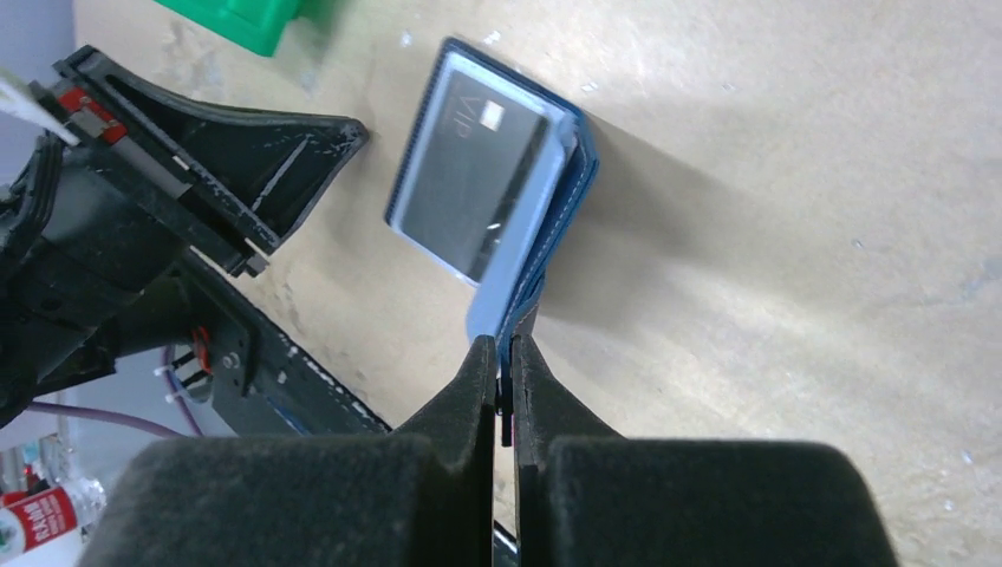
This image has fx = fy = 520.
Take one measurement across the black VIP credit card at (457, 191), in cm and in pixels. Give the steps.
Physical span ≈ 8.6 cm
Edges: (430, 250), (504, 95)
Apparent span = √((504 - 430)² + (250 - 95)²) = 172 px
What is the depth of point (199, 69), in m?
0.37
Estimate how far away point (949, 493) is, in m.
0.17
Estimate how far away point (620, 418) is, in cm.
24.0
